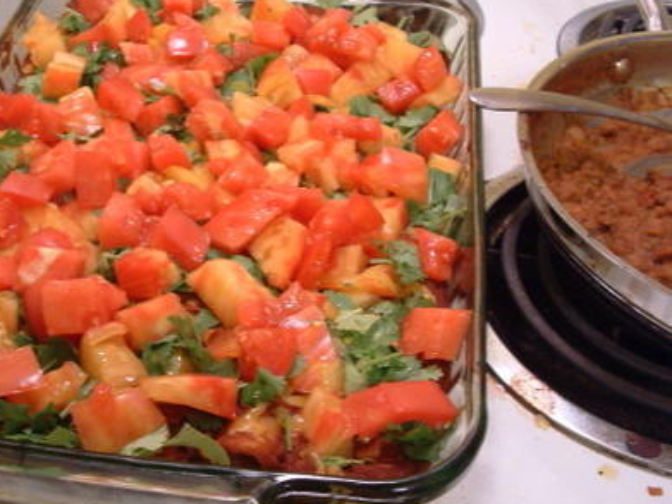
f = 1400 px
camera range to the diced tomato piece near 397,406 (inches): 21
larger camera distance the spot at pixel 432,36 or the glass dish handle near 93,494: spot at pixel 432,36
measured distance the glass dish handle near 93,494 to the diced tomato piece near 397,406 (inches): 5
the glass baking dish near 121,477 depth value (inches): 19
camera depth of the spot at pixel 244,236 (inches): 24
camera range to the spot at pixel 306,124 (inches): 27
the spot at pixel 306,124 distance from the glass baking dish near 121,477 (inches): 10
